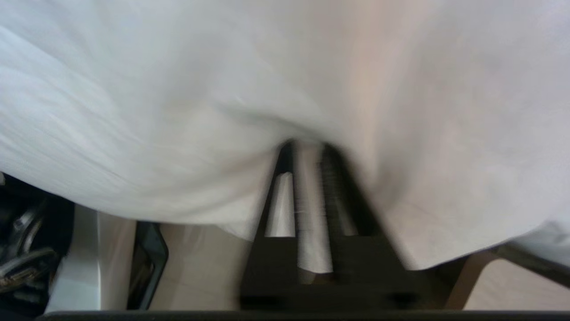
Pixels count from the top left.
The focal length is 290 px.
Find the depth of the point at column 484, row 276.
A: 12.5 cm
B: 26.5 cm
B
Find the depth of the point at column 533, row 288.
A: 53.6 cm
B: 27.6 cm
B
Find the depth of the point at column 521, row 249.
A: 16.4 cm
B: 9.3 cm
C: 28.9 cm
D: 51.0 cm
C
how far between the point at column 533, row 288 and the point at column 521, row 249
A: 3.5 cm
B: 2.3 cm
A
